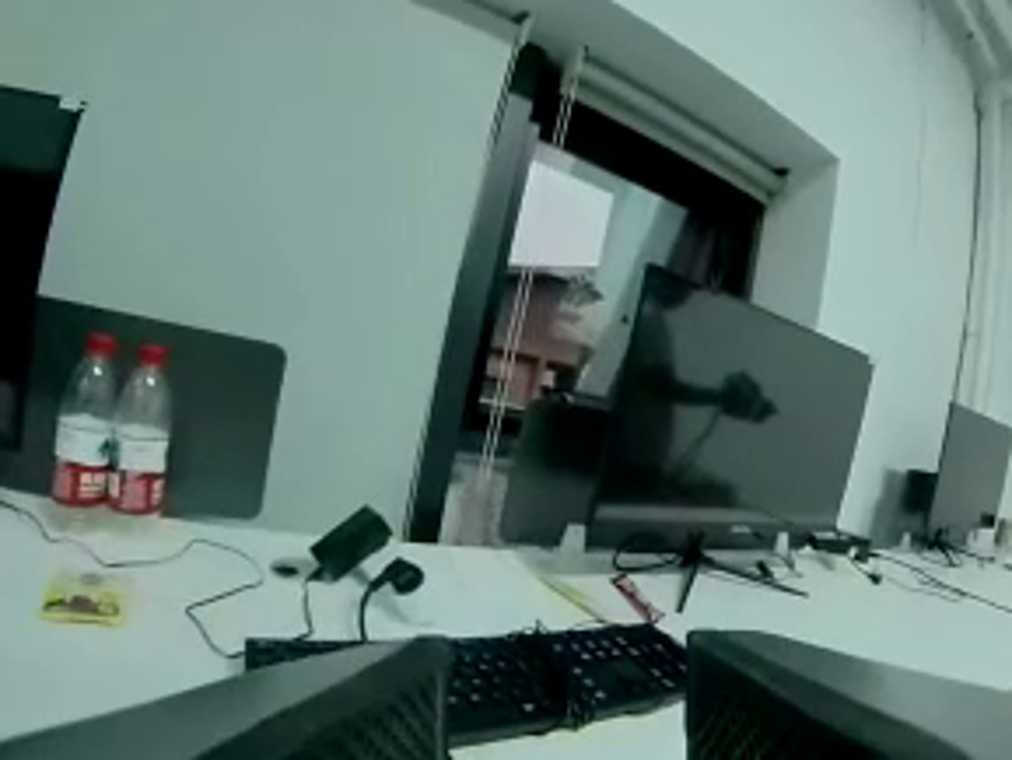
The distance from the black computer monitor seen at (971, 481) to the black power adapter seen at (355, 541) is 171.7 cm.
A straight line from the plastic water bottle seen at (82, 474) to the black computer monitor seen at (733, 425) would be 84.5 cm long.
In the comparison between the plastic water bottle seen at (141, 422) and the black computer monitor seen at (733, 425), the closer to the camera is the plastic water bottle.
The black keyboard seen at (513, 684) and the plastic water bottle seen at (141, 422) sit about 47.5 cm from each other.
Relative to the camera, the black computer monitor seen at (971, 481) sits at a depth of 136.7 cm.
